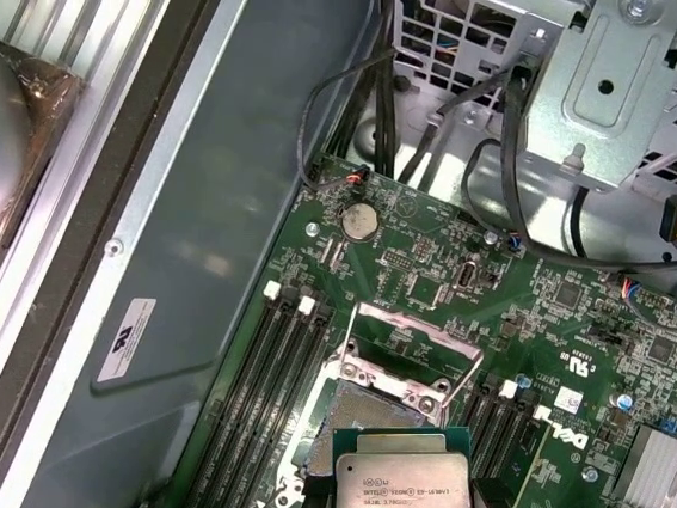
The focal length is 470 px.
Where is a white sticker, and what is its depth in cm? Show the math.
Location: (127, 337)
Opposite edges: (110, 379), (143, 299)
Apparent size = √((143 − 110)² + (379 − 299)²) = 87 px
Physical size ≈ 3.0 cm
Depth = focal length × physical size / apparent size = 470 × 3.0 / 87 = 16.2 cm
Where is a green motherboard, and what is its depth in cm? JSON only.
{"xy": [602, 383], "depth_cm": 25.9}
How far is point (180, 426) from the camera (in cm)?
26.2
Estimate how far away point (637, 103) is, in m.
0.184
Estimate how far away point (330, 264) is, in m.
0.269
